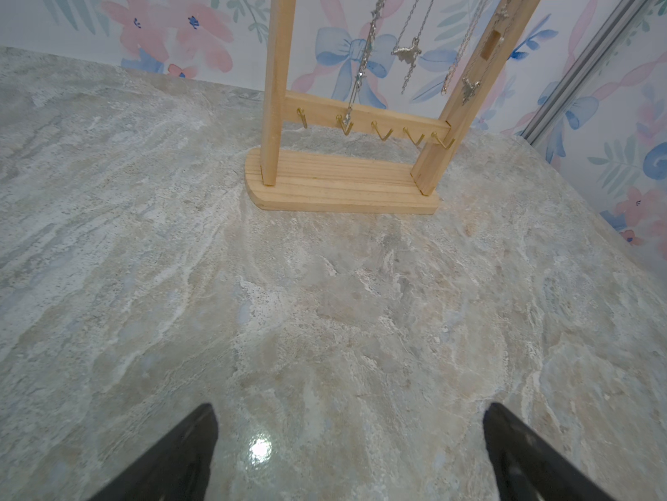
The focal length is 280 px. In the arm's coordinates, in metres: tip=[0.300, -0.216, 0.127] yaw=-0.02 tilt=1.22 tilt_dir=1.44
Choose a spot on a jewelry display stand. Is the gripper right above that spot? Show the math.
Jewelry display stand: at (292, 180)
Going straight down, the gripper lands at: (299, 464)
Offset right in the picture ≈ -0.042 m
Offset up in the picture ≈ 0.245 m
Picture right, in the arm's axes = (cos(yaw), sin(yaw)) = (cos(-0.02), sin(-0.02)) = (1.000, -0.020)
Picture up, in the arm's axes = (-sin(yaw), cos(yaw)) = (0.020, 1.000)
Move = offset right · picture right + offset up · picture up = -0.042 · (1.000, -0.020) + 0.245 · (0.020, 1.000) = (-0.037, 0.246) m
Target = tip + move = (0.300, -0.216) + (-0.037, 0.246) = (0.263, 0.030) m
Distance to move = √((-0.037)² + 0.246²) = 0.249 m
Lined up (within 0.02 m)? 0.249 ≥ 0.02, so no
